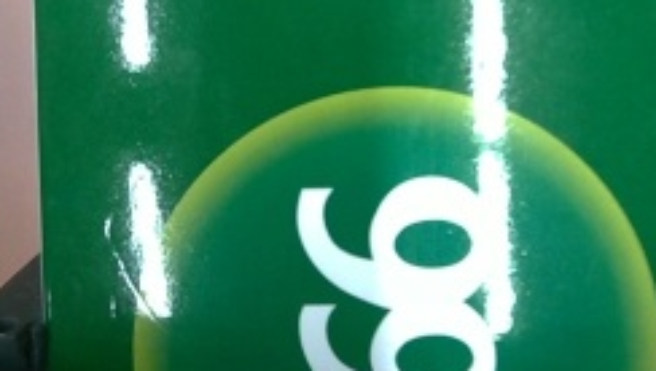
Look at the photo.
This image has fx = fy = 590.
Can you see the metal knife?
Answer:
no
i need the depth for the spot at pixel x=213, y=44
Use centimetres.
Answer:
6 cm
At which pixel can you see a green carton, and how far away, in centimetres?
Answer:
x=388, y=240, 6 cm
